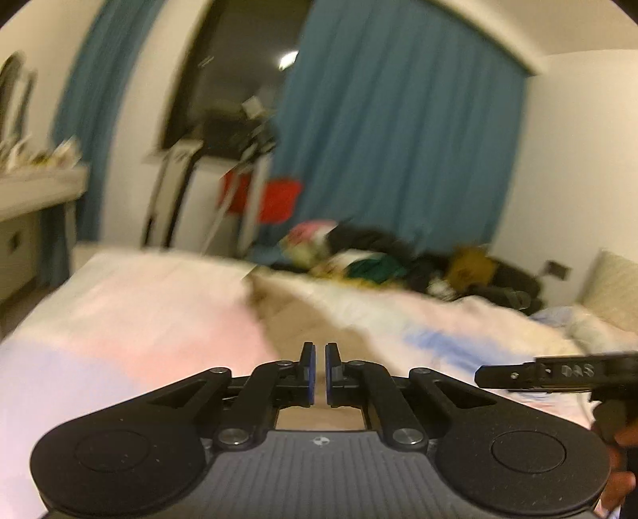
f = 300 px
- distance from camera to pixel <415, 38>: 140 centimeters
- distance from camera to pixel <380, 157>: 167 centimeters
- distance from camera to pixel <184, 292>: 50 centimeters
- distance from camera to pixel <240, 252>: 117 centimeters
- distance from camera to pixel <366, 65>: 143 centimeters
